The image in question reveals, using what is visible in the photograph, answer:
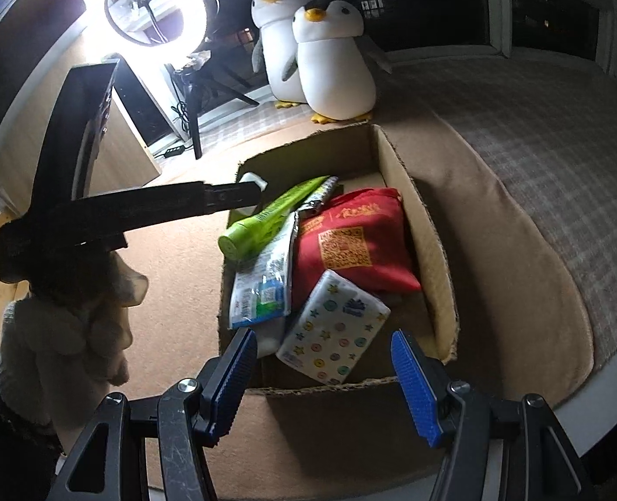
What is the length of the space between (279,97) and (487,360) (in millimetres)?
551

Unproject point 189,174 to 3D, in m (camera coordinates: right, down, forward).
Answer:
(-0.227, -0.145, 0.466)

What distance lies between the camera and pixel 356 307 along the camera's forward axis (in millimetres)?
179

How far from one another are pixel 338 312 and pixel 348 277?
0.096 feet

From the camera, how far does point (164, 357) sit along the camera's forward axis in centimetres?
27.2

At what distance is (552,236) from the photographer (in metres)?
0.205

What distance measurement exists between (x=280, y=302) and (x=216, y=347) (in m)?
0.124

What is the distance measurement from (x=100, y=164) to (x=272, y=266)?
1.875 feet

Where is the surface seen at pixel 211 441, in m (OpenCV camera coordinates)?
(-0.029, 0.054, 0.059)

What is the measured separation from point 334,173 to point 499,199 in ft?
0.665

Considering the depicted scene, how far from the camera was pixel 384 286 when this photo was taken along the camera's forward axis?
19.4 centimetres

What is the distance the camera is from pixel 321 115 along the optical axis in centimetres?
41.8

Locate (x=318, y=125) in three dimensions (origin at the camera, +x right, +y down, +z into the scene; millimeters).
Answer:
(15, -211, 422)

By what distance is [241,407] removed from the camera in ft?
0.713

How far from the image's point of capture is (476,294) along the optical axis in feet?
0.677

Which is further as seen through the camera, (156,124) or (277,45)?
(156,124)

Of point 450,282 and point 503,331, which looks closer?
point 450,282

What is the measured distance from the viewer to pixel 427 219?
19.2 centimetres

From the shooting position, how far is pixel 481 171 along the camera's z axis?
0.899 ft

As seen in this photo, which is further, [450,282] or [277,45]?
[277,45]

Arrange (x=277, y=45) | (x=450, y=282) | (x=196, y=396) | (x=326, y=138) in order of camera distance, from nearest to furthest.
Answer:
(x=196, y=396)
(x=450, y=282)
(x=326, y=138)
(x=277, y=45)

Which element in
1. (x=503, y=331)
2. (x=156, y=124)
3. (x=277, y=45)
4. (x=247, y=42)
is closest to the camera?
(x=503, y=331)

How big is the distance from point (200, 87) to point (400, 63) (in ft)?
1.501
